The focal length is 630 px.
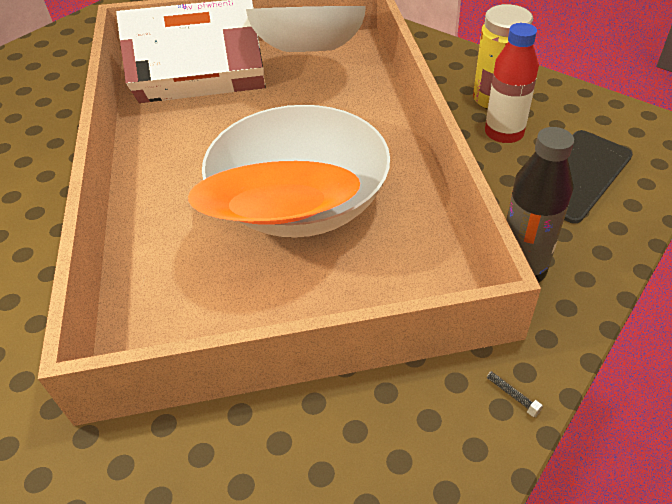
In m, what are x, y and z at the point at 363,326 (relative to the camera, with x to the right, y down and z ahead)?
(0.023, 0.061, 0.510)

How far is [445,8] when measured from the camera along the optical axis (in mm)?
2157

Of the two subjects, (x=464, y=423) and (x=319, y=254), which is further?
(x=319, y=254)

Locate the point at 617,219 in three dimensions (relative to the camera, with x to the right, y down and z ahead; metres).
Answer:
(0.309, -0.036, 0.669)

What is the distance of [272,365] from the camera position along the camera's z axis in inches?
20.76

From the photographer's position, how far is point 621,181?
2.330 ft

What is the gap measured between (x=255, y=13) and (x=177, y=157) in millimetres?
194

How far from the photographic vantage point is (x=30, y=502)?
0.50 m

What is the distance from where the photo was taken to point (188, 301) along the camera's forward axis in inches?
24.36

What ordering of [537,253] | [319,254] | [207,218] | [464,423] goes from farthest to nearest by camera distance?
1. [207,218]
2. [319,254]
3. [537,253]
4. [464,423]

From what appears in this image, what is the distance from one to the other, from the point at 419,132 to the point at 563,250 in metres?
0.24

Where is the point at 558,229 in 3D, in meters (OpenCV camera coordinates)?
(0.205, -0.021, 0.564)

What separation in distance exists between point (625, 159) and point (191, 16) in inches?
22.18

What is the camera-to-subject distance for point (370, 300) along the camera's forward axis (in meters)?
0.61

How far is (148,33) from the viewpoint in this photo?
0.80 m

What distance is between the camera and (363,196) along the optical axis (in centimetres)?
67.9

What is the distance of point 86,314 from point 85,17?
635mm

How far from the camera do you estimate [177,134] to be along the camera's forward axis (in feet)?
2.62

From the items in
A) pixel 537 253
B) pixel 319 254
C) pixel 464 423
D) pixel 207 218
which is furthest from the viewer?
pixel 207 218

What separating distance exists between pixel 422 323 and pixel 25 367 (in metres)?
0.36

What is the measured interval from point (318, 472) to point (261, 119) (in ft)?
1.32

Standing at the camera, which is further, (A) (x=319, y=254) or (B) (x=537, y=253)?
(A) (x=319, y=254)
